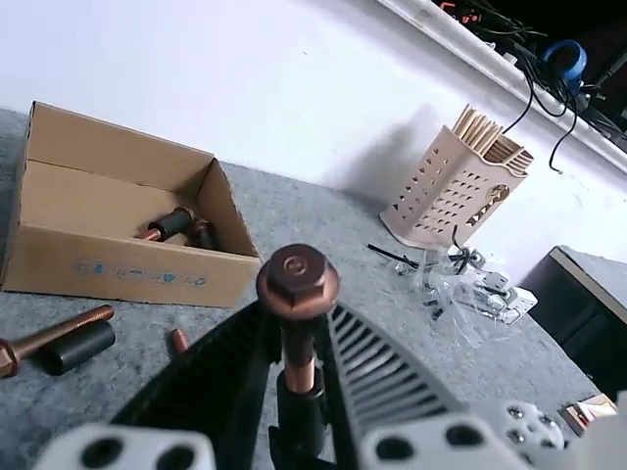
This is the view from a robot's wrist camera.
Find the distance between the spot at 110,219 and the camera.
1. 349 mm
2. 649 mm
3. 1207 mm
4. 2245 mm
1
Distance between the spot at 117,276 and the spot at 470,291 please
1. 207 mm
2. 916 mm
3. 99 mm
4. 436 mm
4
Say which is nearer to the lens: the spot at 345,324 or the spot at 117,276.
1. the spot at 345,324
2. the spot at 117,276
1
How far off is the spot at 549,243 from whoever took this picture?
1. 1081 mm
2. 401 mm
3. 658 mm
1
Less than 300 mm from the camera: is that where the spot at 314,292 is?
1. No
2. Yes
2
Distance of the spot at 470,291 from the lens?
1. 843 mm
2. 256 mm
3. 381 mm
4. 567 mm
4
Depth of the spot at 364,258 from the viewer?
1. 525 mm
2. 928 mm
1
